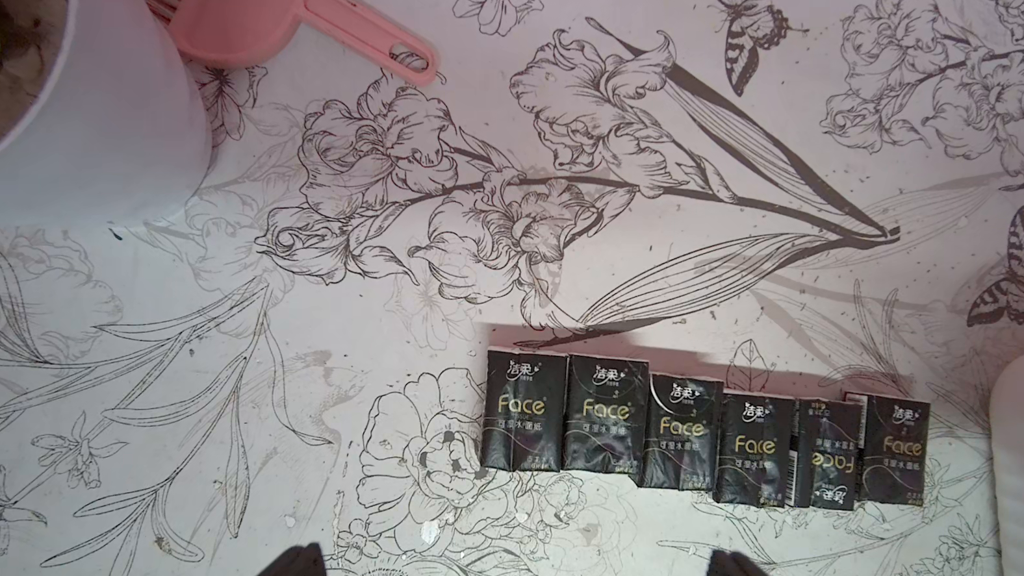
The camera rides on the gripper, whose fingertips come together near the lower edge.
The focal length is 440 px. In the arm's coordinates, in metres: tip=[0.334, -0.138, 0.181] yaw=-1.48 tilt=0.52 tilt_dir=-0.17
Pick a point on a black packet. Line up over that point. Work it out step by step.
Black packet: at (523, 419)
Where the gripper would land: (482, 435)
Gap right in the picture ≈ 0.023 m
Gap up in the picture ≈ 0.008 m
Picture right, in the arm's axes = (cos(yaw), sin(yaw)) = (cos(-1.48), sin(-1.48)) = (0.091, -0.996)
Picture up, in the arm's axes = (-sin(yaw), cos(yaw)) = (0.996, 0.091)
Move = gap right · picture right + gap up · picture up = 0.023 · (0.091, -0.996) + 0.008 · (0.996, 0.091) = (0.010, -0.022) m
New position = tip + move = (0.334, -0.138) + (0.010, -0.022) = (0.344, -0.160) m
Distance to move = √(0.010² + (-0.022)²) = 0.024 m
Lined up before the move (within 0.02 m)? 0.024 ≥ 0.02, so no
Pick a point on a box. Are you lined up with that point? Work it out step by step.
Box: at (683, 411)
Where the gripper would land: (482, 435)
Gap right in the picture ≈ 0.115 m
Gap up in the picture ≈ 0.011 m
Picture right, in the arm's axes = (cos(yaw), sin(yaw)) = (cos(-1.48), sin(-1.48)) = (0.091, -0.996)
Picture up, in the arm's axes = (-sin(yaw), cos(yaw)) = (0.996, 0.091)
Move = gap right · picture right + gap up · picture up = 0.115 · (0.091, -0.996) + 0.011 · (0.996, 0.091) = (0.021, -0.114) m
New position = tip + move = (0.334, -0.138) + (0.021, -0.114) = (0.355, -0.252) m
Distance to move = √(0.021² + (-0.114)²) = 0.116 m
Lined up (within 0.02 m)? 0.116 ≥ 0.02, so no
